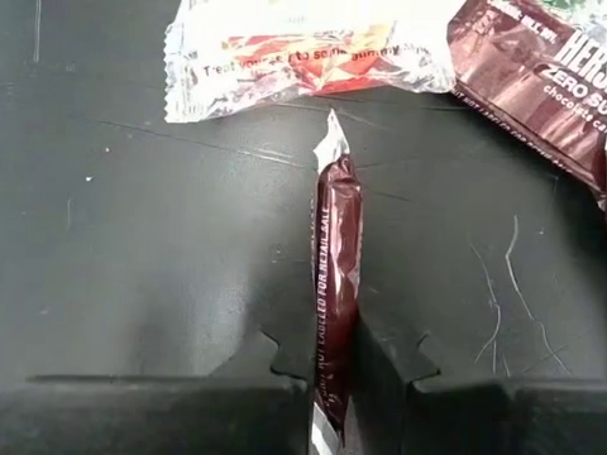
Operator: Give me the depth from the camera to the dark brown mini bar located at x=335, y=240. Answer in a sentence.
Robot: The scene depth at the dark brown mini bar located at x=335, y=240 is 8.9 cm.
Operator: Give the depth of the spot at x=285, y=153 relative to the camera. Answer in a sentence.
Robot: The distance between the lens and the spot at x=285, y=153 is 11.3 cm.
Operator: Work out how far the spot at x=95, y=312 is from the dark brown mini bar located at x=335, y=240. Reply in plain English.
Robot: Straight-line distance, the spot at x=95, y=312 to the dark brown mini bar located at x=335, y=240: 7.2 cm.
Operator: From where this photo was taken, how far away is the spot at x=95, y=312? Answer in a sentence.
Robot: Relative to the camera, the spot at x=95, y=312 sits at a depth of 11.2 cm.
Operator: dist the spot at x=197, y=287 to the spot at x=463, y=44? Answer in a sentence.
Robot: Going straight from the spot at x=197, y=287 to the spot at x=463, y=44 covers 9.4 cm.
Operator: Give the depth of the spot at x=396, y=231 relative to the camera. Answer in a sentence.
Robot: The distance between the lens and the spot at x=396, y=231 is 11.1 cm.
